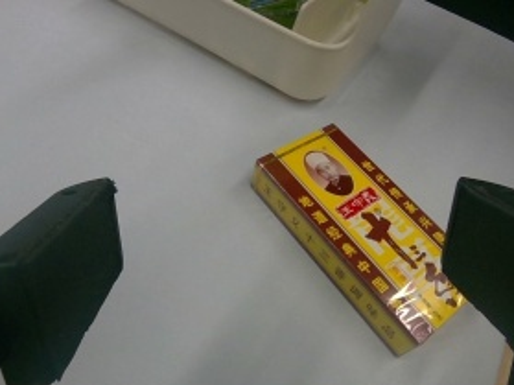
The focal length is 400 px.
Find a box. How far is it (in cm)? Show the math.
Position in the image: (373, 240)
Edge pixels: (293, 144), (443, 321)
Apparent size = sqrt((443 - 293)^2 + (321 - 144)^2) = 232 px
Real size: about 11.7 cm
Distance from the camera = focal length * real size / apparent size = 400 * 11.7 / 232 = 20.2 cm
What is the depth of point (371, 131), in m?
0.276
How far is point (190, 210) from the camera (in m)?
0.217
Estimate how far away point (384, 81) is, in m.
0.309
